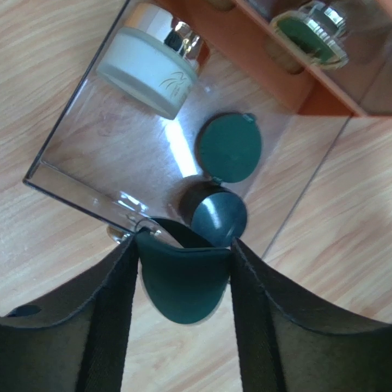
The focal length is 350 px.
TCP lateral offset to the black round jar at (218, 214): Right by 0.024 m.
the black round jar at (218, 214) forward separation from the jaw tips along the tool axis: 0.074 m.
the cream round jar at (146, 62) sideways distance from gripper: Left by 0.021 m.
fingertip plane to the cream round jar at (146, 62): 0.101 m.
